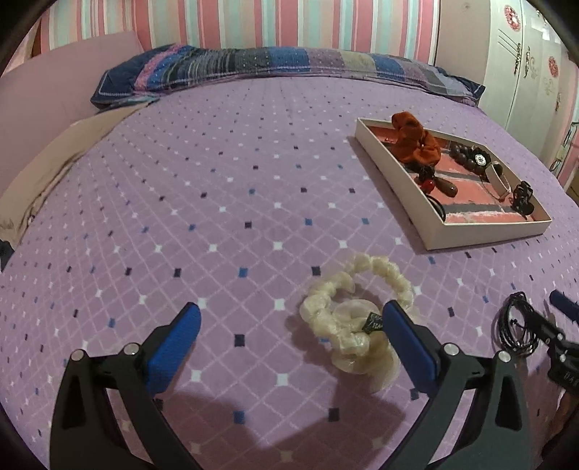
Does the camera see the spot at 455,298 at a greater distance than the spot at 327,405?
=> Yes
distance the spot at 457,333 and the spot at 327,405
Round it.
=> 0.11 m
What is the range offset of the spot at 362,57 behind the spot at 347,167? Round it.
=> 0.49 m
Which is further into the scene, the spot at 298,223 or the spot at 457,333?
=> The spot at 298,223
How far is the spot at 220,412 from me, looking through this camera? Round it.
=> 0.10 m
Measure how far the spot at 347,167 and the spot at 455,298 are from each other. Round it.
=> 0.20 m
